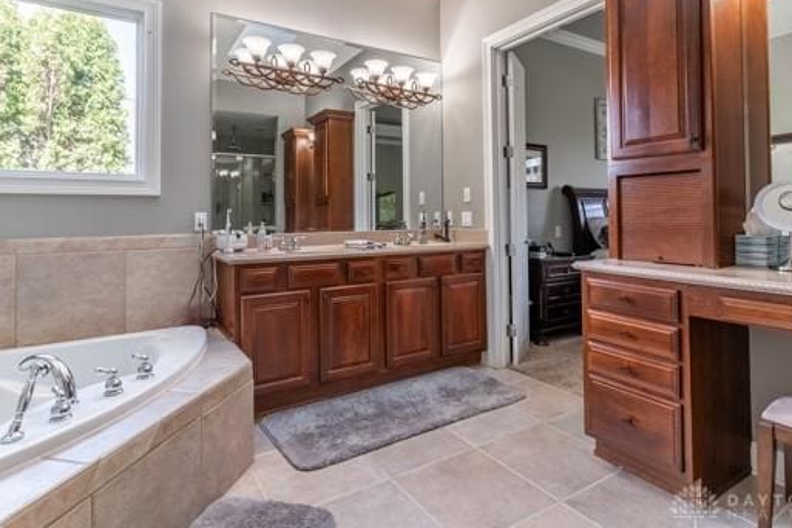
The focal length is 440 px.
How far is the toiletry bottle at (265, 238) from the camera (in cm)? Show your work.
Edges: (264, 221), (263, 251)
Actual size ≈ 19.9 cm
Size in the image = √((264 - 263)² + (251 - 221)²) = 30 px
Distance = focal length · actual size / size in the image = 440 · 19.9 / 30 = 291.9 cm
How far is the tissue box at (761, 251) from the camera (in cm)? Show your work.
Edges: (734, 251), (789, 251)
Actual size ≈ 22.4 cm
Size in the image = 789 - 734 = 55 px
Distance = focal length · actual size / size in the image = 440 · 22.4 / 55 = 179.2 cm
